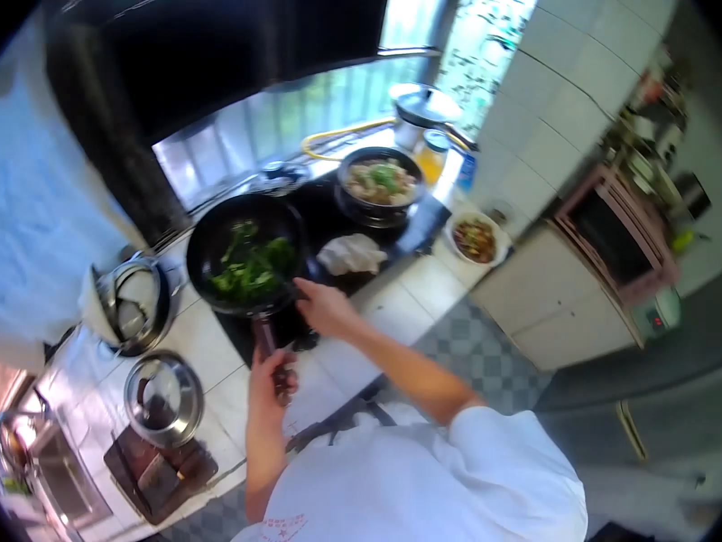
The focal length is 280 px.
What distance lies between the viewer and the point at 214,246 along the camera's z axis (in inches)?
22.65

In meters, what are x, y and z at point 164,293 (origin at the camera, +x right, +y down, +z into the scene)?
(-0.487, 0.052, 0.561)

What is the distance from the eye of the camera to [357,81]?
87.7 centimetres

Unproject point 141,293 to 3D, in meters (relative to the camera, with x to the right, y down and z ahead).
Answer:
(-0.526, 0.050, 0.511)

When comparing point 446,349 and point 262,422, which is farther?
point 446,349

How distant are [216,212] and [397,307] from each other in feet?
1.652

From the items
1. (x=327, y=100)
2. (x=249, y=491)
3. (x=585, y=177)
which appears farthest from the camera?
(x=327, y=100)

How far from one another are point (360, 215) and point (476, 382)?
1141 mm

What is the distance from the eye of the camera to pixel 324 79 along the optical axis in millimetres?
790

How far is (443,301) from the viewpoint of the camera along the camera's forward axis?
28.60 inches

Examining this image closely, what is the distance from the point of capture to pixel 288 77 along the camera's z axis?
2.118 ft

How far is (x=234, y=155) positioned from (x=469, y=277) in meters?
0.813

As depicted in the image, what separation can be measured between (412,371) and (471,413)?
0.338ft

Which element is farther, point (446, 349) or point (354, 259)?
point (446, 349)

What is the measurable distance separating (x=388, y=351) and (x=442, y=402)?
113mm

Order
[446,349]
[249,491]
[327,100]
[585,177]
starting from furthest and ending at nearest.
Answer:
[446,349] → [327,100] → [585,177] → [249,491]

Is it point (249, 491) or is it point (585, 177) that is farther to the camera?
point (585, 177)

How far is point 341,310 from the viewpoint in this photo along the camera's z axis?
0.392 meters

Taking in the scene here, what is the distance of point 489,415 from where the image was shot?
0.969 feet

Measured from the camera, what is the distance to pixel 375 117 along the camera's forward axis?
107.8cm

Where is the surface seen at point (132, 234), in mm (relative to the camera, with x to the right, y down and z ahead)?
(-615, -104, 555)

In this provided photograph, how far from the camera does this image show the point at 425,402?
0.372 meters

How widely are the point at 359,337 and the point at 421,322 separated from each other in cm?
38.0
